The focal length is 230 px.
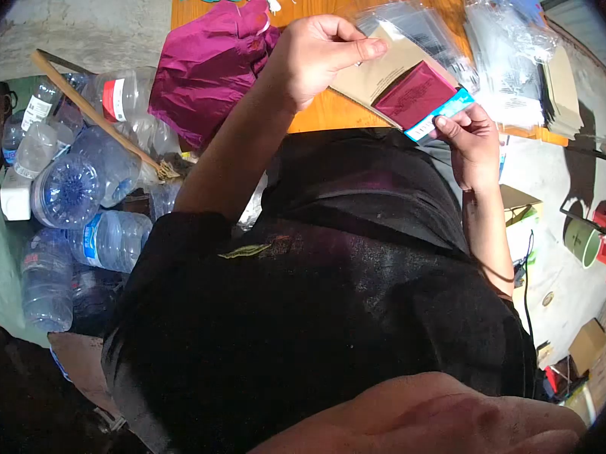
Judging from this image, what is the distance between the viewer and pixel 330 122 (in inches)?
12.88

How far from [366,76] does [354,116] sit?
9.5 centimetres

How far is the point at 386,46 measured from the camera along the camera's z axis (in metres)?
0.165

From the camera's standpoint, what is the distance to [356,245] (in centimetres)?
22.2

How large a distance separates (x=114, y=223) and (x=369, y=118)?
1016mm

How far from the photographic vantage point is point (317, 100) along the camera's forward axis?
12.49 inches

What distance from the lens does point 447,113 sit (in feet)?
0.753

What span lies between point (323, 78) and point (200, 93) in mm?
264

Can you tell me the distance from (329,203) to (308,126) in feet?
0.482

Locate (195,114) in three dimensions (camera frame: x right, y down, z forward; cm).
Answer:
(-19.6, -20.4, 35.5)

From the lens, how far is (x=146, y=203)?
95.4 centimetres

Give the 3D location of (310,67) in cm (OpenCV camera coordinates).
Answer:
(0.7, -14.8, 18.0)

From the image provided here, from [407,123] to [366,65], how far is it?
0.099m

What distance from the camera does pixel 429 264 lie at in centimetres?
21.9

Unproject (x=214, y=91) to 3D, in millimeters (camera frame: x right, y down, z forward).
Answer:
(-151, -232, 329)

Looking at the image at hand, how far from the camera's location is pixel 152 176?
2.896 feet

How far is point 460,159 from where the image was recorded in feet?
0.813

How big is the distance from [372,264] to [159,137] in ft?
3.808
